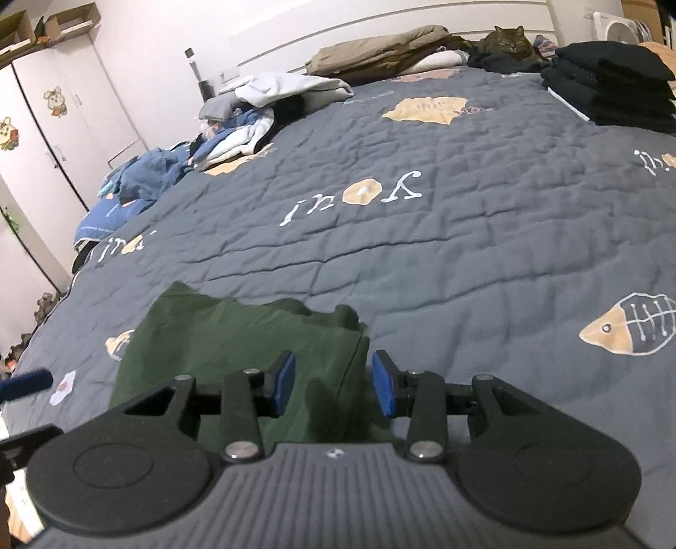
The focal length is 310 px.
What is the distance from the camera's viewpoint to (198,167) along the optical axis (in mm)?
884

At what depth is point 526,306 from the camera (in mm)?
216

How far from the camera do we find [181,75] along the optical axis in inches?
62.34

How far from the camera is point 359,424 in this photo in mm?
177

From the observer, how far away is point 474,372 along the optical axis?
199 millimetres

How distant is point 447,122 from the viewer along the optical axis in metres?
0.548

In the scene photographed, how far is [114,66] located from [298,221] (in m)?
2.554

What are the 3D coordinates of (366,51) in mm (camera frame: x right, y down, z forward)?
(127, -939, 1012)

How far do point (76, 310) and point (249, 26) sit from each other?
1.674 meters

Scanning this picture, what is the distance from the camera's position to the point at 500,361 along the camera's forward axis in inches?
7.74

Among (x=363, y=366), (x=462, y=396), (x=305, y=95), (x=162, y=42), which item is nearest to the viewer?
(x=462, y=396)

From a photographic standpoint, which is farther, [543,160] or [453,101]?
[453,101]

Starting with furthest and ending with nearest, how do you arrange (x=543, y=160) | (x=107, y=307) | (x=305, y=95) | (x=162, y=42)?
(x=162, y=42)
(x=305, y=95)
(x=107, y=307)
(x=543, y=160)

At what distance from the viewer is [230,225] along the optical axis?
48.6 centimetres

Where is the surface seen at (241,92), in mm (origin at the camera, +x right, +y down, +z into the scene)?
(-306, -626, 861)

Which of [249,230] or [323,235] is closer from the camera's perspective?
[323,235]

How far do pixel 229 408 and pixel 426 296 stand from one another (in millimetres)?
221

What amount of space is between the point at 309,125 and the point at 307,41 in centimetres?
90.4

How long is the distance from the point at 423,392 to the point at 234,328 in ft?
0.598

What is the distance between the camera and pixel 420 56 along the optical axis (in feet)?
3.335

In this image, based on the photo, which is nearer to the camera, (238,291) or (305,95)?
(238,291)

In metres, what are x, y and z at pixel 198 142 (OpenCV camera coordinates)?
(-0.573, -0.591, 1.131)

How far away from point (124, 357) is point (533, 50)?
4.653 ft
